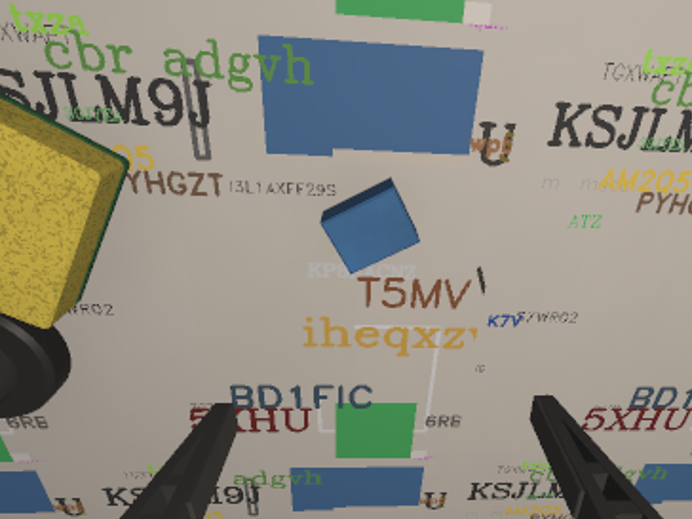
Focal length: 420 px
| camera distance difference the spot at pixel 653,390 vs the block @ 369,227 | 7.2 cm |
| closest to lens, the spot at pixel 135,316 or the spot at pixel 234,168 | the spot at pixel 234,168 |
| depth at the sponge @ 12,206 | 22.3 cm |
| spatial distance the sponge @ 12,206 to the block @ 369,227 | 17.2 cm |
